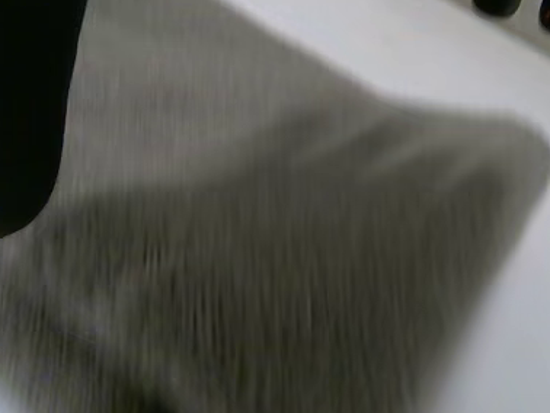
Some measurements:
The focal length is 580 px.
Input: At what distance from the camera does pixel 451,12 appear, in centimeters? No need to be exact. Format: JSON
Output: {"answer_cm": 62}
Input: How far do you reckon pixel 315,9 is from pixel 451,12, in centimeters? No need to be exact. Format: JSON
Output: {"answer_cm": 17}
Input: For this image, determine the depth of pixel 397,19. In centimeters, please. No need to be exact. Format: JSON
Output: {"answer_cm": 57}
Input: i need the depth for pixel 315,9
In centimeters, please. No need to be exact. Format: JSON
Output: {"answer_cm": 55}
Input: How far back from the lens is pixel 306,2, in centimeters? No need to be exact. Format: JSON
Output: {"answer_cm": 56}
